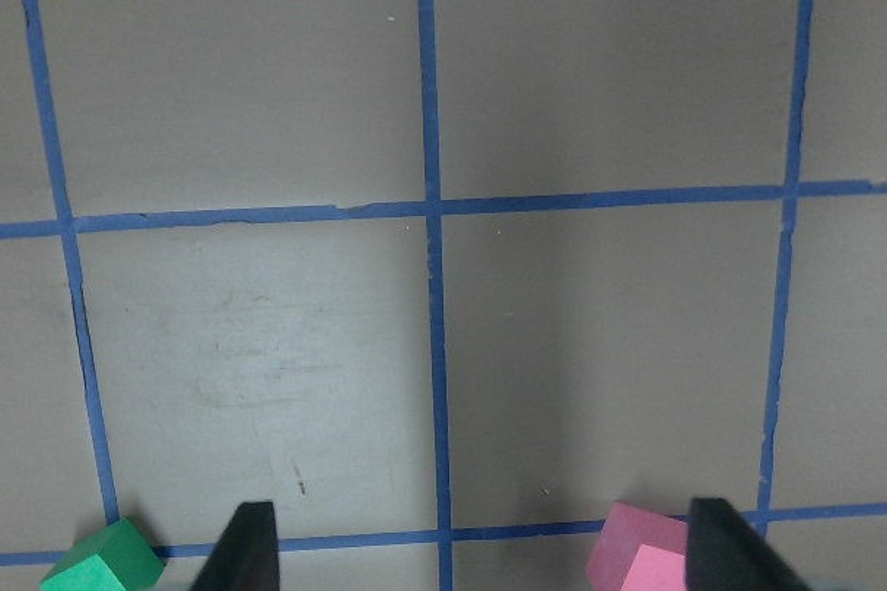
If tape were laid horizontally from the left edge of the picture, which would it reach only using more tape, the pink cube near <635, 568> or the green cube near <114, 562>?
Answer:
the pink cube
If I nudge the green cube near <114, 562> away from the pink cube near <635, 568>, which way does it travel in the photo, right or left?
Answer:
left
